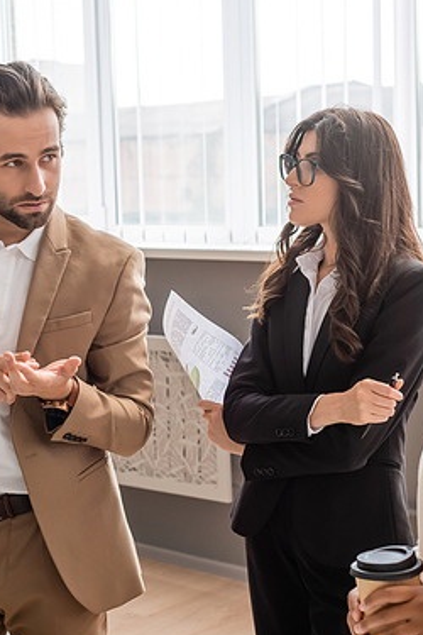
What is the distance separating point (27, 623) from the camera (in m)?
2.00

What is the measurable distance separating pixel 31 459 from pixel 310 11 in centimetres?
237

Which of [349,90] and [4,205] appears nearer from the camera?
[4,205]

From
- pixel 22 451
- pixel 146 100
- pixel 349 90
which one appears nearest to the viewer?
pixel 22 451

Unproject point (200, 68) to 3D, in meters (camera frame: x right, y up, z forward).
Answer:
(-0.04, 0.98, 4.17)

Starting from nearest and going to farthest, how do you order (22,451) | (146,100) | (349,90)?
(22,451)
(349,90)
(146,100)

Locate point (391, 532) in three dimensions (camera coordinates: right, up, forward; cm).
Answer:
(35, -42, 207)

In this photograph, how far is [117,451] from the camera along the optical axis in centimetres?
201

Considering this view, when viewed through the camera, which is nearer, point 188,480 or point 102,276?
point 102,276

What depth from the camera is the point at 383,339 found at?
2.06m

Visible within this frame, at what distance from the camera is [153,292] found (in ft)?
14.5

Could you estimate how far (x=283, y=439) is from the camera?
2.08m

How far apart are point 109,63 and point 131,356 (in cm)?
265

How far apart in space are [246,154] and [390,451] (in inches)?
82.9

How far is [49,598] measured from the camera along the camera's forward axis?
1.99m

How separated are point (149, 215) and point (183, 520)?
1.29 m

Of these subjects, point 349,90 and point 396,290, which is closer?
point 396,290

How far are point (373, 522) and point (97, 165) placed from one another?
2.77 metres

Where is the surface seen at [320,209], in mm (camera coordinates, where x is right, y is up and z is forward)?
(223, 222, 2164)

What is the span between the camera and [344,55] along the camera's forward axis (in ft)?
12.1

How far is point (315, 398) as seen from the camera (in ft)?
6.78

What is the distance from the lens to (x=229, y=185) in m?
4.10

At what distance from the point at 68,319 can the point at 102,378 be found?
0.14 meters
